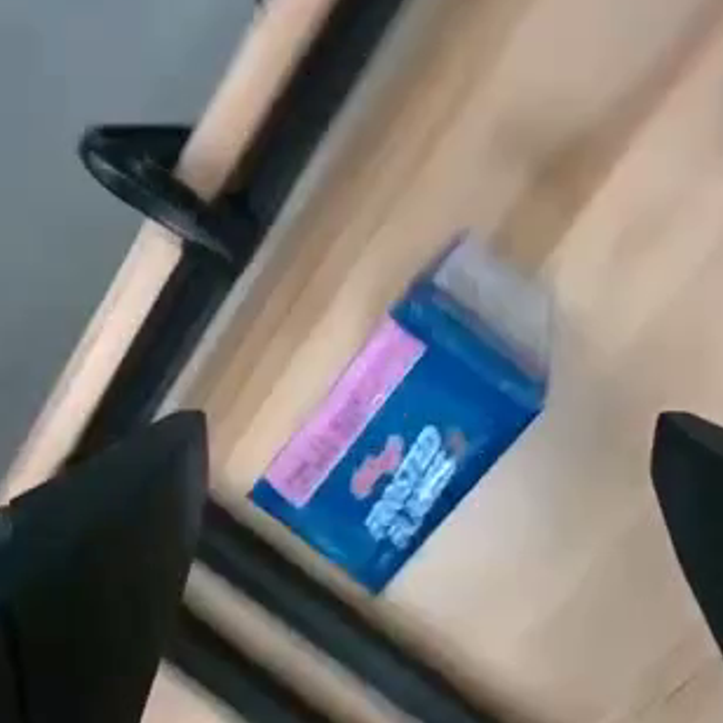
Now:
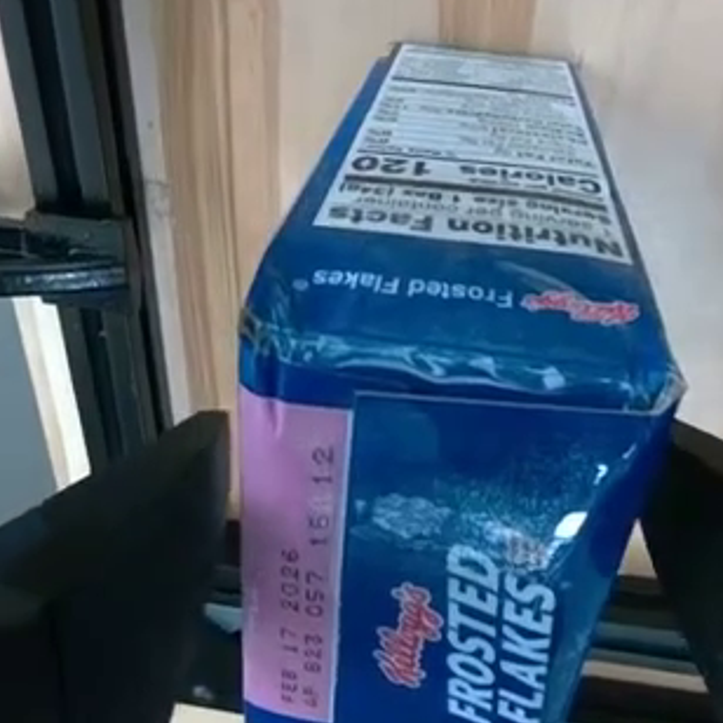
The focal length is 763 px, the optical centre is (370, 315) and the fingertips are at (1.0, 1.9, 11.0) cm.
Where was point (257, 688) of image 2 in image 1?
[281, 466]
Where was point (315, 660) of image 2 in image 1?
[322, 462]
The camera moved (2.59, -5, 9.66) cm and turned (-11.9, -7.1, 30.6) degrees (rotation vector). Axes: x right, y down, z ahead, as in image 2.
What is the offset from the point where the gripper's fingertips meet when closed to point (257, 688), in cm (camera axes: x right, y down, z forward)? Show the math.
In image 1: (281, 466)
Lens distortion: small
Corrected for the turn = (281, 466) rotated by (11.9, 7.1, -30.6) degrees = (419, 312)
Disparity in y = 312 - 688 = -376 px
Pixels from centre = 312 - 315 = -3 px
Depth = (focal length * move down - pixels from centre * move ahead) / disparity = (763 * (-5) - (-3) * 9.66) / (-376) = (-3815 - (-28.98)) / (-376) = -3786.02 / (-376) = 10.1 cm
Right of the camera = (x - centre x) * depth / focal length = (257 - 370) * 10.1 / 763 = -1.5 cm
Down from the camera = (y - centre y) * depth / focal length = (688 - 315) * 10.1 / 763 = 4.9 cm
From the fingertips = (right, down, depth) - fingertips = (-1.5, 4.9, 10.1) - (1.0, 1.9, 11.0) = (-2.5, 3.0, -0.9) cm
Would closing now pinch that exact spot? no
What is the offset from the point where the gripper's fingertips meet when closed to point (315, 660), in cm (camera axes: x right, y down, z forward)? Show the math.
In image 1: (322, 462)
Lens distortion: small
Corrected for the turn = (322, 462) rotated by (11.9, 7.1, -30.6) degrees = (452, 288)
Disparity in y = 288 - 660 = -372 px
Pixels from centre = 288 - 315 = -27 px
Depth = (focal length * move down - pixels from centre * move ahead) / disparity = (763 * (-5) - (-27) * 9.66) / (-372) = (-3815 - (-260.82)) / (-372) = -3554.18 / (-372) = 9.6 cm
Right of the camera = (x - centre x) * depth / focal length = (315 - 370) * 9.6 / 763 = -0.7 cm
Down from the camera = (y - centre y) * depth / focal length = (660 - 315) * 9.6 / 763 = 4.3 cm
From the fingertips = (right, down, depth) - fingertips = (-0.7, 4.3, 9.6) - (1.0, 1.9, 11.0) = (-1.7, 2.4, -1.4) cm
Would closing now pinch that exact spot? no
